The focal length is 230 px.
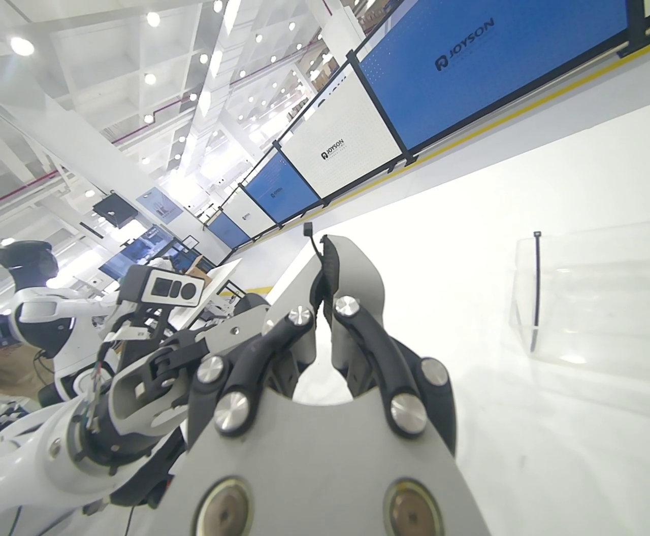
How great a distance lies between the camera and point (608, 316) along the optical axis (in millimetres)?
168

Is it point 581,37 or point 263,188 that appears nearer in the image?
point 581,37

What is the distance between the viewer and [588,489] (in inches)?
4.82

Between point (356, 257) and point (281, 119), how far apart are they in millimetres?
6021

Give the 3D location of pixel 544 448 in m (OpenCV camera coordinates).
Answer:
(0.130, 0.126, 0.144)

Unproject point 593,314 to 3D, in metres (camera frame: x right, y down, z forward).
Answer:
(0.194, 0.049, 0.174)

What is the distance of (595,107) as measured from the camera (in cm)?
127.4

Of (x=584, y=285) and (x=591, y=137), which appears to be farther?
(x=591, y=137)

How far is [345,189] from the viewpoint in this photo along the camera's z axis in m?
2.895

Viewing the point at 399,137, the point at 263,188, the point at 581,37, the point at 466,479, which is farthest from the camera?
the point at 263,188

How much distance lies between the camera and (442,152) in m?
2.075

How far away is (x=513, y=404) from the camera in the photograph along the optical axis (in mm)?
168

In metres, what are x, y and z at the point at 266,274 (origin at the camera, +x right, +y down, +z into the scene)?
(-0.949, 0.298, 2.854)

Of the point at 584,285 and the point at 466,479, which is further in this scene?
the point at 584,285

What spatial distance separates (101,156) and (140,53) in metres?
1.530

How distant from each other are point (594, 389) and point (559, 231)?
15.5 centimetres

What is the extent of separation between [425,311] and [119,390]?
29.1 cm

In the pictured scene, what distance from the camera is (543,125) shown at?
1.437 m

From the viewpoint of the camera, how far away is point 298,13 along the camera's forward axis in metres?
4.414

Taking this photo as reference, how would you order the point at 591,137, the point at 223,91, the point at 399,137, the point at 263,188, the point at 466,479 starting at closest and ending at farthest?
the point at 466,479, the point at 591,137, the point at 399,137, the point at 263,188, the point at 223,91

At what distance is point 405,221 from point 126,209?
455.3cm

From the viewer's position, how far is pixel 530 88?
1637mm

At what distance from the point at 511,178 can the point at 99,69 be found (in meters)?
4.939
